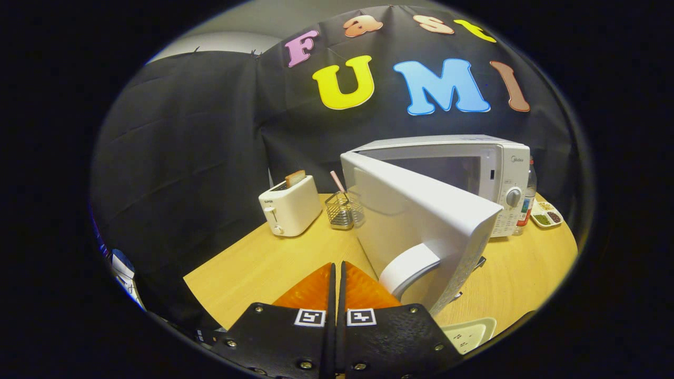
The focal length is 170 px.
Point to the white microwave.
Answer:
[474, 173]

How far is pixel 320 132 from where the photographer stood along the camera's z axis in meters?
0.75

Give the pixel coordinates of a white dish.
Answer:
(471, 332)

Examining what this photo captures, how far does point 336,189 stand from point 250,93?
0.83m

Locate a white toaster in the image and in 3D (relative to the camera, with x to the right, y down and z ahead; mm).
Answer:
(289,206), at (-145, 33, 464)

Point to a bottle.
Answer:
(526, 202)

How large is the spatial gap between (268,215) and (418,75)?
0.79 m

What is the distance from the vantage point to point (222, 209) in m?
0.71

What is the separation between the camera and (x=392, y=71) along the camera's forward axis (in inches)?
19.68

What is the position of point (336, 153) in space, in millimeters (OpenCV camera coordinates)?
(-25, -223, 770)

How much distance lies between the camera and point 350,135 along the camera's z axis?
0.71 metres

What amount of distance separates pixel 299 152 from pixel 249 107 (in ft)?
1.50

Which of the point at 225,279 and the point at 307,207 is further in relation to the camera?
the point at 307,207

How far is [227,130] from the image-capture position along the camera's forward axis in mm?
681

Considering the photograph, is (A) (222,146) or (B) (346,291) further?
(A) (222,146)

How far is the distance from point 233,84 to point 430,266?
115.1 cm

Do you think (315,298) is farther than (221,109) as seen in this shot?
No

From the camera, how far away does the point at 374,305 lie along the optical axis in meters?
0.08

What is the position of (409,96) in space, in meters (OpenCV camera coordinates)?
(0.262, -0.448, 0.526)

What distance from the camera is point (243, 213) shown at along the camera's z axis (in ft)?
2.64

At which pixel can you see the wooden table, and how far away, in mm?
(263,263), 396 mm

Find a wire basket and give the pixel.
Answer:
[342, 209]

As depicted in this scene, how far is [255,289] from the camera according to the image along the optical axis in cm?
30.3
